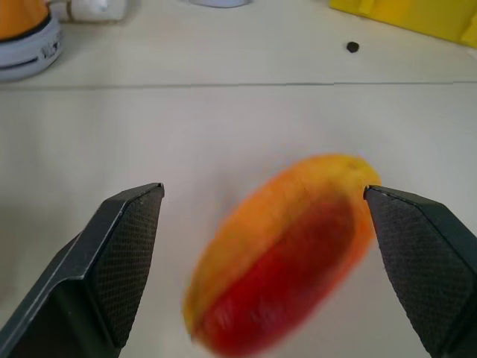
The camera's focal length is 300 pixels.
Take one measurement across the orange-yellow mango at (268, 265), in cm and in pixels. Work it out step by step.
Physical size ≈ 9.7 cm
Edges: (197, 339), (368, 163)
Apparent size = √((368 − 197)² + (339 − 163)²) = 245 px
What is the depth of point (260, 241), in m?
0.10
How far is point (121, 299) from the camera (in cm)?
6.7
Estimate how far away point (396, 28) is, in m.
0.30
